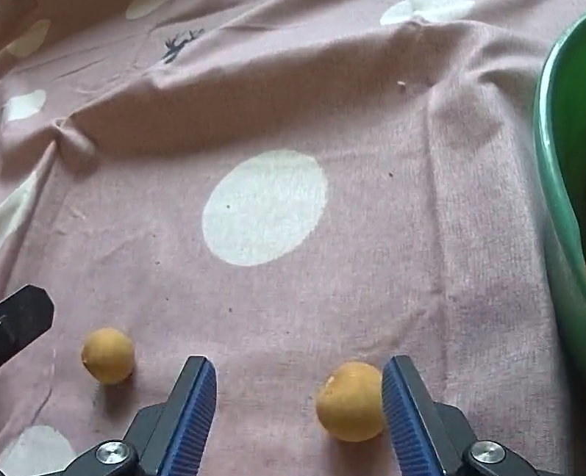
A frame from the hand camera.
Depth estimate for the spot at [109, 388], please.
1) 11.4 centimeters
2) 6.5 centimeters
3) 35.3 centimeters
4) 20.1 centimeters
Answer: 4
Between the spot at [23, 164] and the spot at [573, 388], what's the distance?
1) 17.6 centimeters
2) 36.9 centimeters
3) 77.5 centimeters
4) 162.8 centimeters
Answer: 2
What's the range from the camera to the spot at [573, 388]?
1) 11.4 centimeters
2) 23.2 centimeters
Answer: 1
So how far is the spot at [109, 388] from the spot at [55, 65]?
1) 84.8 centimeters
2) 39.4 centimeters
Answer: 2
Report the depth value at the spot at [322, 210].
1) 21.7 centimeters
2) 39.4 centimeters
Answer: 1
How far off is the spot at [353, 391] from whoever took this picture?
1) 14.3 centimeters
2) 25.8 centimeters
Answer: 1
